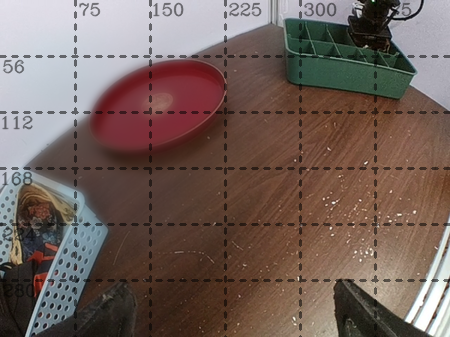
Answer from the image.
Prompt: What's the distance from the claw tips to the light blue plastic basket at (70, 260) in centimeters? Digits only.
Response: 25.1

